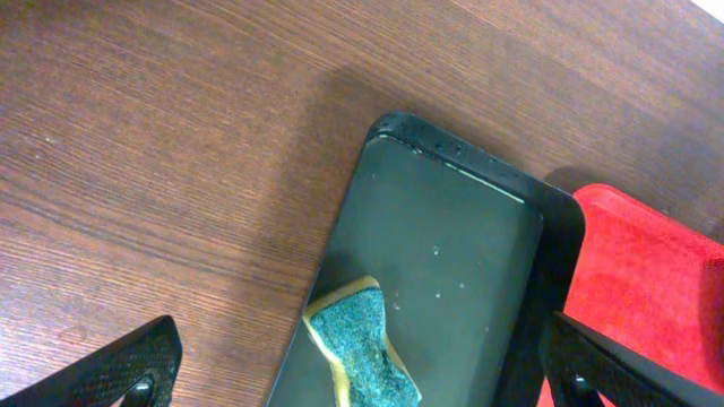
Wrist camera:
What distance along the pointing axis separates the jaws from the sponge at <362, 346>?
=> approx. 10.2 cm
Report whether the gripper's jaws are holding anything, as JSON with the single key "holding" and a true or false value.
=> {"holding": false}
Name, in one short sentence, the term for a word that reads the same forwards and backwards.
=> A word that reads the same forwards and backwards is called a palindrome.
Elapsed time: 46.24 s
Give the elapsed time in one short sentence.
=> The elapsed time is 46.24 s.
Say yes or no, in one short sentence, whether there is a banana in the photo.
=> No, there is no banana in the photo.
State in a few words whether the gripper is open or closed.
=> Wide open
